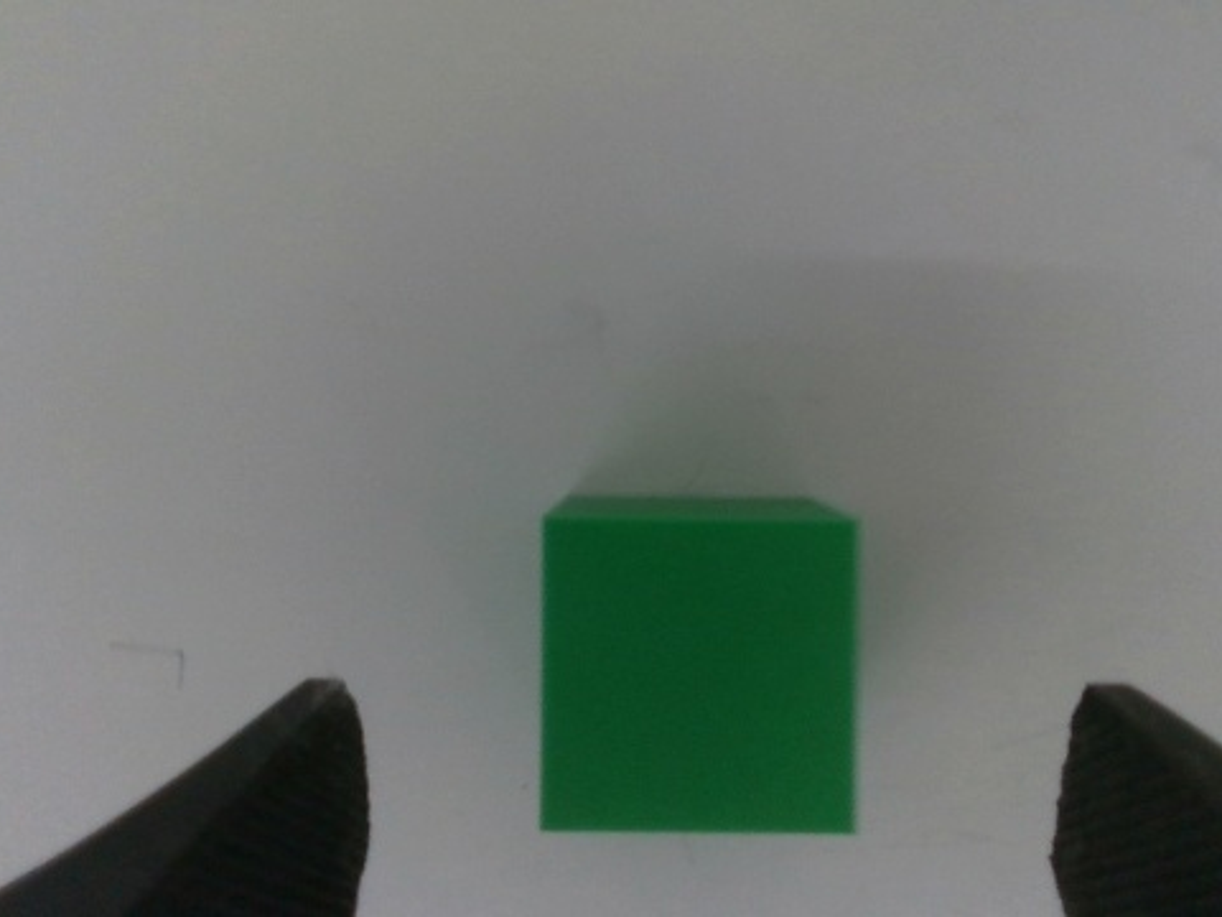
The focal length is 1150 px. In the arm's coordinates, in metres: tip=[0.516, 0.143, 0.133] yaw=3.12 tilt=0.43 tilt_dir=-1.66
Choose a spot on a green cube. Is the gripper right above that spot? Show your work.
Green cube: at (698, 587)
Where the gripper would land: (675, 699)
Gap right in the picture: about 0.004 m
Gap up in the picture: about 0.017 m
Picture right, in the arm's axes = (cos(yaw), sin(yaw)) = (cos(3.12), sin(3.12)) = (-1.000, 0.022)
Picture up, in the arm's axes = (-sin(yaw), cos(yaw)) = (-0.022, -1.000)
Move = gap right * picture right + gap up * picture up = 0.004 * (-1.000, 0.022) + 0.017 * (-0.022, -1.000) = (-0.004, -0.017) m
New position = tip + move = (0.516, 0.143) + (-0.004, -0.017) = (0.512, 0.126) m
Distance to move = sqrt((-0.004)^2 + (-0.017)^2) = 0.017 m
Lined up (within 0.02 m)? 0.017 < 0.02, so yes
